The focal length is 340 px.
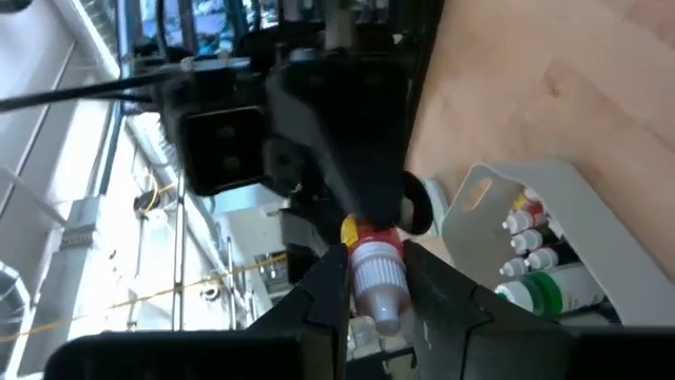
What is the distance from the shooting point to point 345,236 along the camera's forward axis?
111mm

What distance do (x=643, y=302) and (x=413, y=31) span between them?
0.44m

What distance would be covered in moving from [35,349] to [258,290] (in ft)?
7.03

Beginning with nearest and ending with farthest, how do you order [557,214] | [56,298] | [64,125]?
1. [557,214]
2. [56,298]
3. [64,125]

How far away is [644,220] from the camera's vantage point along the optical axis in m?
0.25

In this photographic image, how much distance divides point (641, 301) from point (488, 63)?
0.28 metres

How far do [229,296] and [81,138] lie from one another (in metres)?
2.26

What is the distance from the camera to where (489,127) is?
0.41 metres

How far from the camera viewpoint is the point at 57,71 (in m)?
2.94

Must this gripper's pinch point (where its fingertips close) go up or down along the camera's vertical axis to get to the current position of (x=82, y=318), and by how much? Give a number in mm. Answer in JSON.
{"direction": "down", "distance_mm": 835}

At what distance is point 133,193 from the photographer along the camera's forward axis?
3.55 m

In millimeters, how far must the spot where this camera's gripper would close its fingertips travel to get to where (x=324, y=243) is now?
51

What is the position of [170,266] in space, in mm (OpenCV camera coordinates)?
(-1816, 777, 3632)

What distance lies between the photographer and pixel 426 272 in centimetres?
8.2

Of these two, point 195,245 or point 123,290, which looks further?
point 195,245

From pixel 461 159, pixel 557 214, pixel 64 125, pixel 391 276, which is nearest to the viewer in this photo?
pixel 391 276

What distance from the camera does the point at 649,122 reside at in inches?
9.27

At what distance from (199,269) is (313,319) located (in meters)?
4.28

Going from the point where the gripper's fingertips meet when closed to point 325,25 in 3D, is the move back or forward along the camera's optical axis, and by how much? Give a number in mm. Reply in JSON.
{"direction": "forward", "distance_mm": 42}

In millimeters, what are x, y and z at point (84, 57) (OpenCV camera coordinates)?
(-2461, -1312, 3256)

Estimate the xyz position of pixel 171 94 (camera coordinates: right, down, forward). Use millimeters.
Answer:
(-87, -51, 174)

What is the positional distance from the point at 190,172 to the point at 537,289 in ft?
0.86

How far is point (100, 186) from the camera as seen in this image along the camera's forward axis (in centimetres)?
302.9

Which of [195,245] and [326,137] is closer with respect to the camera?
[326,137]

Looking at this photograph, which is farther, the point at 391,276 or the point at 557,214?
the point at 557,214

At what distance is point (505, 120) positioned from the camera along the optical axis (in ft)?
1.26

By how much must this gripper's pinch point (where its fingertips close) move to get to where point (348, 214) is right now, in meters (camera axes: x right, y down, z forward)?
(-0.007, -0.012, 0.008)
